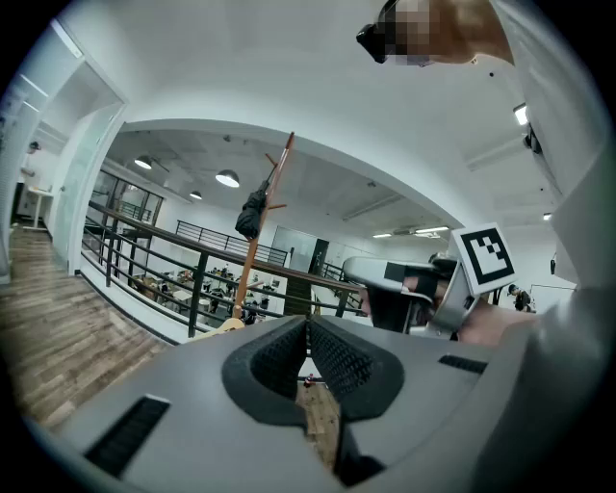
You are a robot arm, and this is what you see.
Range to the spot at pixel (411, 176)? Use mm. Its depth is about 1501 millimeters.
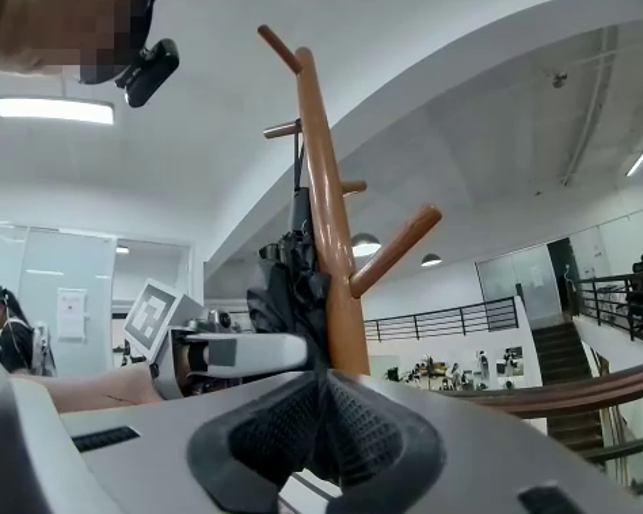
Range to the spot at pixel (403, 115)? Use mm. Its depth is about 940 millimeters.
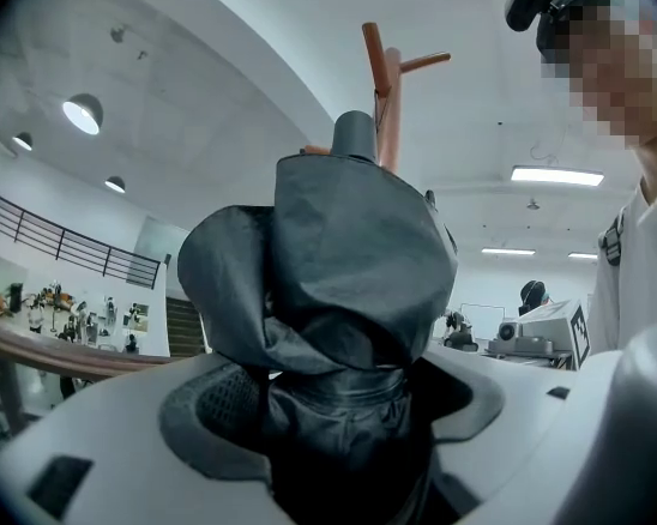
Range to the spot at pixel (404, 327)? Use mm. Its depth is about 67 millimeters.
